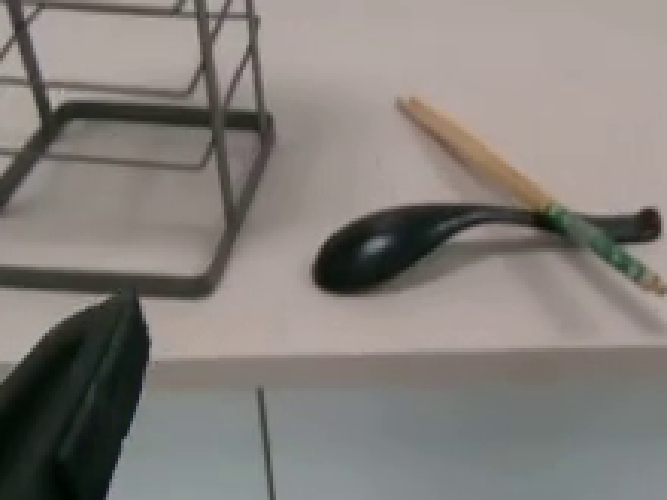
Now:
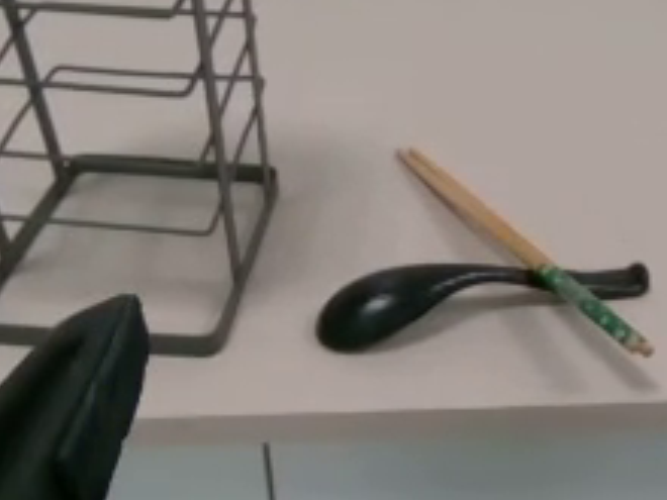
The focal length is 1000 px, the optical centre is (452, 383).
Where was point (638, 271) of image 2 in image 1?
[649, 216]
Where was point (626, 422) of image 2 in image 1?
[638, 366]
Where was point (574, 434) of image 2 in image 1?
[584, 379]
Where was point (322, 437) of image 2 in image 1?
[320, 381]
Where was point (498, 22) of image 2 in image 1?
out of view
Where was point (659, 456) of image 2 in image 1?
out of view
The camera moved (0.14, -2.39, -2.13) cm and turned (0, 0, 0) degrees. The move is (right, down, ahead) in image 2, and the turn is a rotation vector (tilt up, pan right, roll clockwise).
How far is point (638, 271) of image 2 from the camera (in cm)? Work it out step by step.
Same point in image 1: (649, 216)
Lens distortion: small
Without the rotation = (649, 216) rotated by (0, 0, 0) degrees = (649, 216)
Shift in y = 216 - 271 = -55 px
Pixels from centre = 216 - 383 = -167 px
Depth = (focal length * move down - pixels from centre * move ahead) / shift = (1000 * (-2.39) - (-167) * (-2.13)) / (-55) = (-2390 - 355.71) / (-55) = -2745.71 / (-55) = 49.9 cm
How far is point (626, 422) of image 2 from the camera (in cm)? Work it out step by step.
Same point in image 1: (638, 366)
Lens distortion: small
Without the rotation = (638, 366) rotated by (0, 0, 0) degrees = (638, 366)
Shift in y = 366 - 422 = -56 px
Pixels from centre = 366 - 383 = -17 px
Depth = (focal length * move down - pixels from centre * move ahead) / shift = (1000 * (-2.39) - (-17) * (-2.13)) / (-56) = (-2390 - 36.21) / (-56) = -2426.21 / (-56) = 43.3 cm
